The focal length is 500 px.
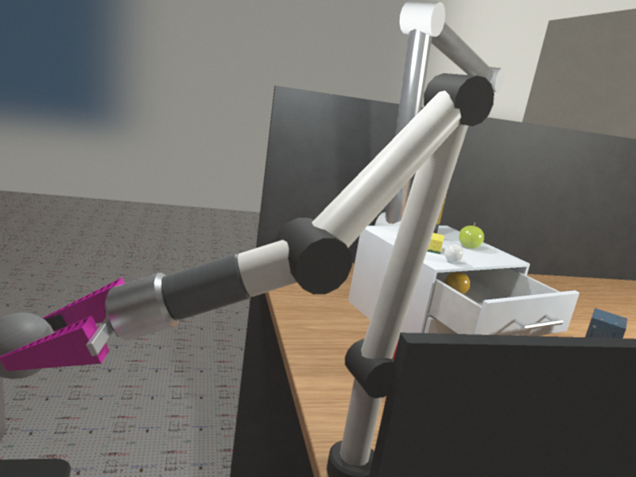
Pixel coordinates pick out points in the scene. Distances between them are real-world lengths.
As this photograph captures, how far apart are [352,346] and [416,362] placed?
251 mm

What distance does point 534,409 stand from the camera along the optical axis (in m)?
0.539

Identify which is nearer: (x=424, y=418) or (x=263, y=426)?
(x=424, y=418)

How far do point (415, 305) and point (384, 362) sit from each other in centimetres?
48.0

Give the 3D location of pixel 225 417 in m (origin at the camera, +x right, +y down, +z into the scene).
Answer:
(-0.416, 0.806, 2.236)

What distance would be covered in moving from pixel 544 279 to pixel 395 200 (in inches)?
28.52

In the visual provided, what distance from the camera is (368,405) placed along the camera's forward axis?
711 mm

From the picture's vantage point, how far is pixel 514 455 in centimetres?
55.5

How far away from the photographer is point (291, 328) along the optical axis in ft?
3.913

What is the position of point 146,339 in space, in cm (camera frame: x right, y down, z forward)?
(-95.1, 55.8, 276.1)

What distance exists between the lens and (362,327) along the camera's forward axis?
4.104 ft

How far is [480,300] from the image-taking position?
122.7 centimetres

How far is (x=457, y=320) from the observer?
40.99 inches

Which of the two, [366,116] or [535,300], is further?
[366,116]

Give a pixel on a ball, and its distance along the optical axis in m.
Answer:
(454, 253), 1.123 m

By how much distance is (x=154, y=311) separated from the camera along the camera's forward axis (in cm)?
47.9

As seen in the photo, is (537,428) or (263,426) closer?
(537,428)

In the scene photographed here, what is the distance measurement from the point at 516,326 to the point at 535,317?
5.6 centimetres
